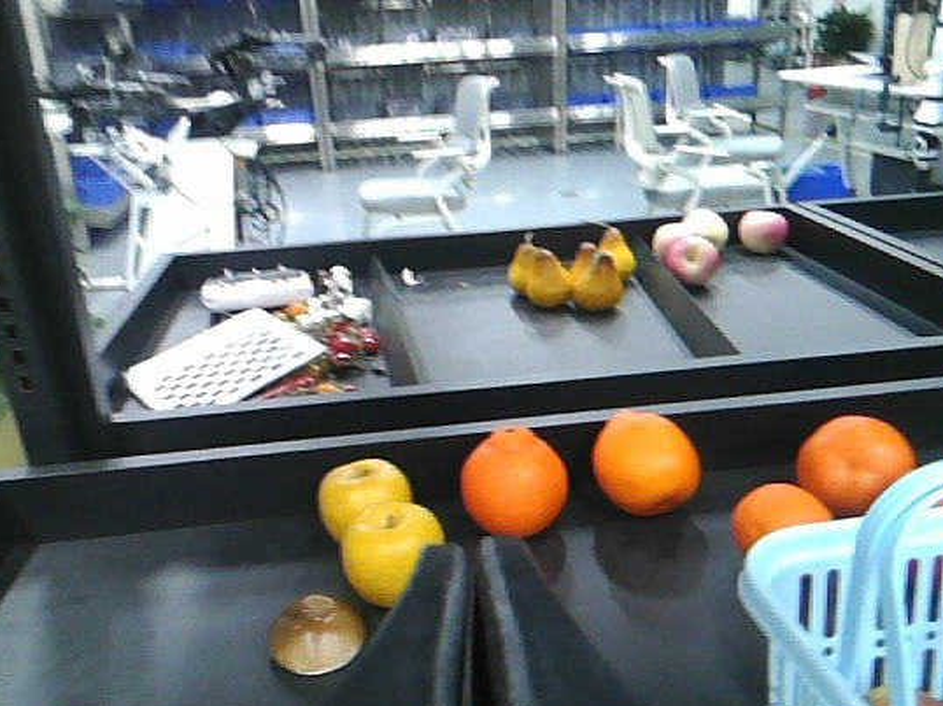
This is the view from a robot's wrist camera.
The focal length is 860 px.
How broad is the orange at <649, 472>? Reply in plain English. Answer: Edge to edge, the orange at <649, 472> spans 8.6cm.
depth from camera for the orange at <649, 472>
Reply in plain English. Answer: The orange at <649, 472> is at a depth of 74.2cm.
